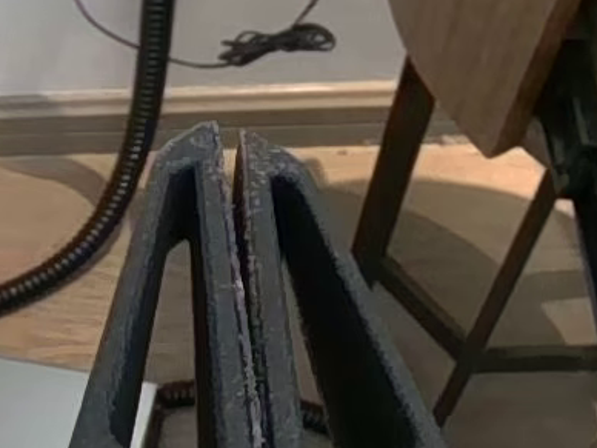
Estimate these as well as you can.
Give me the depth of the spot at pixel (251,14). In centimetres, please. 83.5 cm
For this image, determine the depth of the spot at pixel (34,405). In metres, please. 0.708 m
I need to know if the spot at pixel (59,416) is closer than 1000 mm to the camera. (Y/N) Y
